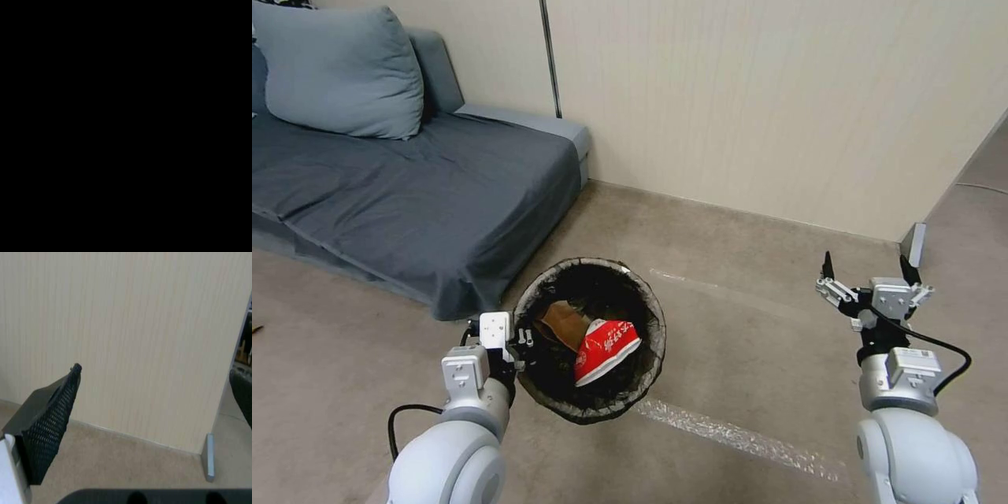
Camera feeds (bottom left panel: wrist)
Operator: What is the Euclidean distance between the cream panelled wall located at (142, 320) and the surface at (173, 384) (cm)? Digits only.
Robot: 26.6
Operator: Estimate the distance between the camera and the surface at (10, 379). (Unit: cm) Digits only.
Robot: 92.4
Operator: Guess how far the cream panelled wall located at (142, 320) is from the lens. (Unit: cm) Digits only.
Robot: 77.4
